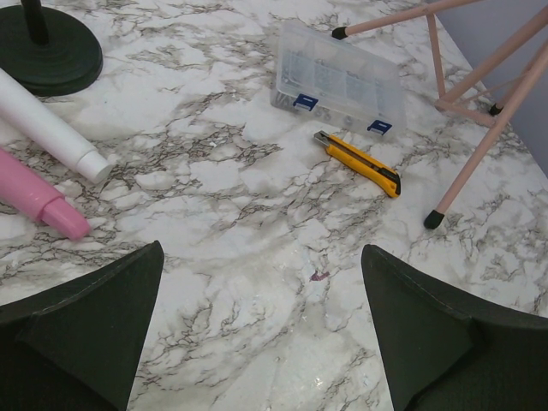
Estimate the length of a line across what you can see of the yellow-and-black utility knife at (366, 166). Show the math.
Real size ~ 13.9 cm
Endpoints: (318, 133), (400, 189)
Size in the image = sqrt((400 - 318)**2 + (189 - 133)**2) = 99 px
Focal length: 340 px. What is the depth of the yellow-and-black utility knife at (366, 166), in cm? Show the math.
Distance from the camera = focal length * real size / size in the image = 340 * 13.9 / 99 = 47.7 cm
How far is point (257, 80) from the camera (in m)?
0.473
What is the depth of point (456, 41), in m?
0.767
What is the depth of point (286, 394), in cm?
32.1
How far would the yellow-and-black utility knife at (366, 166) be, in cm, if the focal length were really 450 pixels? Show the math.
Distance from the camera = focal length * real size / size in the image = 450 * 13.9 / 99 = 63.2 cm
